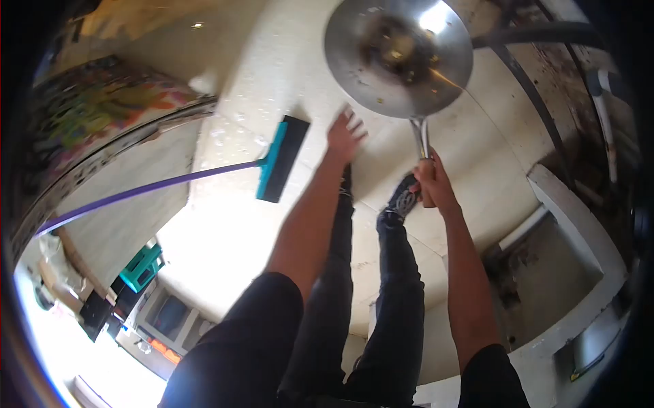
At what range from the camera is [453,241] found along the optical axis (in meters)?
0.359

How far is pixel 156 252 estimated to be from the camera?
143.5cm

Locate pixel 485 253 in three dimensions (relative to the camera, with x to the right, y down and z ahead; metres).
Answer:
(0.813, 0.244, 0.829)

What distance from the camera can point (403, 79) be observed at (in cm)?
45.6

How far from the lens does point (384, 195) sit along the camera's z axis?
80.1cm

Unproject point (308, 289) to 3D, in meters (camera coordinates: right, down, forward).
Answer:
(-0.025, 0.111, 0.264)

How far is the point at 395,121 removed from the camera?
2.113 feet

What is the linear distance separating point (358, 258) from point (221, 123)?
900 millimetres

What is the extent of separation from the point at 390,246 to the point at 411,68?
1.703ft

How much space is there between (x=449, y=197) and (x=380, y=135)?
375 millimetres

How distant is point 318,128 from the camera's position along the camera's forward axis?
0.697 meters

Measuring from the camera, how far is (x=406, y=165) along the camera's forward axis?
713 mm

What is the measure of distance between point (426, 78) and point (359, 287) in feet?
3.419

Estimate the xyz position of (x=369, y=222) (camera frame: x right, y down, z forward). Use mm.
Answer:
(179, 70, 878)

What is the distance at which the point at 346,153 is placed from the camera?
428 mm

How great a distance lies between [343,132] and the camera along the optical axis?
1.446ft
